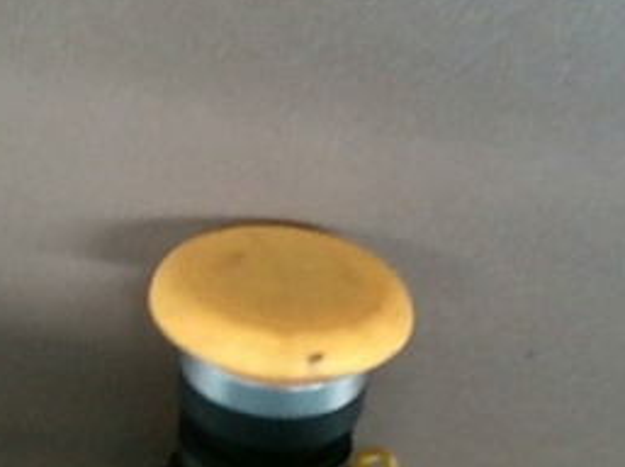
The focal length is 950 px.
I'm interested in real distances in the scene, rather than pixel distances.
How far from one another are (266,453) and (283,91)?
54 millimetres

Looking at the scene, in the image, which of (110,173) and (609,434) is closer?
(110,173)

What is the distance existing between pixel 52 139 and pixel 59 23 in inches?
0.68

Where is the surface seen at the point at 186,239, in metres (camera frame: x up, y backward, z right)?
(-0.001, -0.152, -0.020)

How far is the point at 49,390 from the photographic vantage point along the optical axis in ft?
0.522

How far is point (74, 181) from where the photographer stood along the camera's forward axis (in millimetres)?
145

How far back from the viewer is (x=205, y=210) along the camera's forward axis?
5.92 inches

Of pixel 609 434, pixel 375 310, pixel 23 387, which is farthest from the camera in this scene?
pixel 609 434

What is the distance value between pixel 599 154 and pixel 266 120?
0.056 m

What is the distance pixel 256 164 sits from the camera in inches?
5.86

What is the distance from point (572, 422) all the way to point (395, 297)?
66 mm

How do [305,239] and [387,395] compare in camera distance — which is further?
[387,395]

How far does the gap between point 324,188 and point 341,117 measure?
0.012 m

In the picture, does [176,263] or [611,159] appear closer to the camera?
[176,263]

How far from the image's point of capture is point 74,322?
0.507 ft

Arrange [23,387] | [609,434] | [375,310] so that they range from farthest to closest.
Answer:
[609,434] > [23,387] > [375,310]

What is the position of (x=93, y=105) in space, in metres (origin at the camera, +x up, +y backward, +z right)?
(0.018, -0.141, -0.032)

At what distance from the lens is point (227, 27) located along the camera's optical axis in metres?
0.139

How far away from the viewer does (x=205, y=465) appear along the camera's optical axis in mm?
140

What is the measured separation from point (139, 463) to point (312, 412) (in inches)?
1.99

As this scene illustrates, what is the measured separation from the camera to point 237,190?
0.150 m

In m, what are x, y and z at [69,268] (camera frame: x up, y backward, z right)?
(-0.006, -0.151, -0.039)

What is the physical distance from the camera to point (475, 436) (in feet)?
0.585
